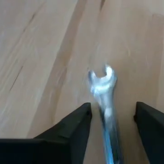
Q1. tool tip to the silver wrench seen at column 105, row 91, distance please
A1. approximately 2.2 cm

